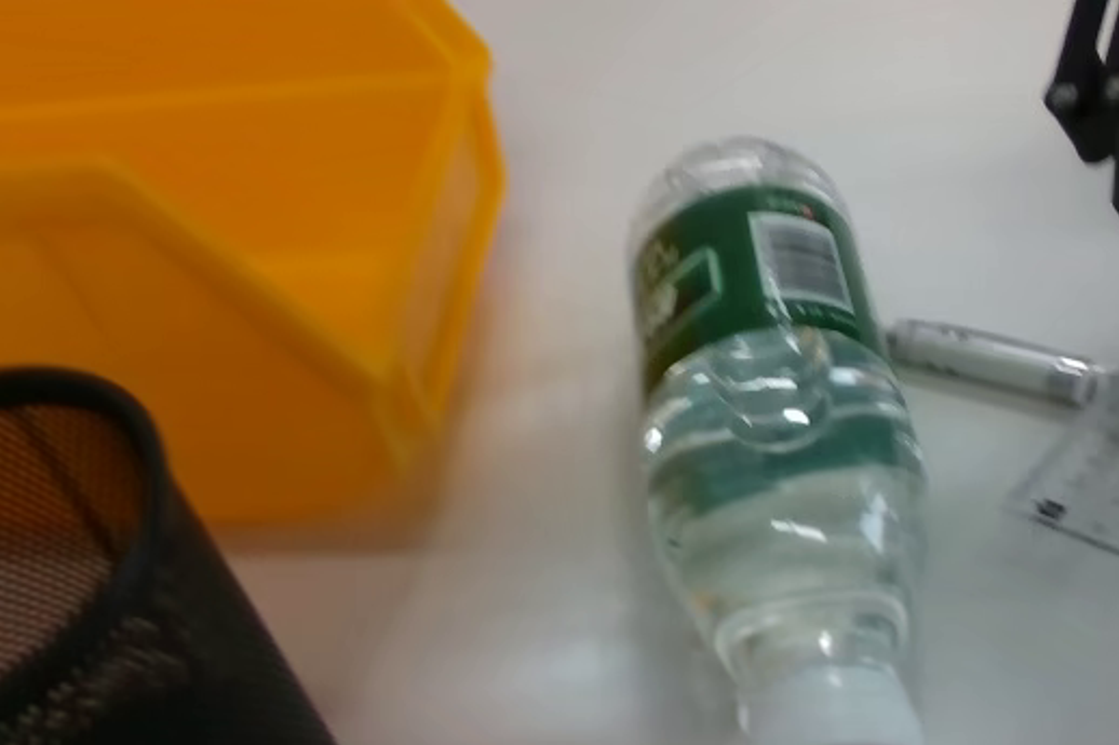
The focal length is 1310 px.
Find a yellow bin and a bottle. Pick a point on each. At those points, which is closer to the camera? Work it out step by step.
Yellow bin: pixel (247, 184), depth ≈ 39.9 cm
Bottle: pixel (780, 443), depth ≈ 26.7 cm
Compare the depths: 26.7 < 39.9
Answer: bottle
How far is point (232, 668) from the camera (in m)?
0.23
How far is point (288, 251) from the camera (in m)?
0.41
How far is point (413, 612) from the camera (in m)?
0.32
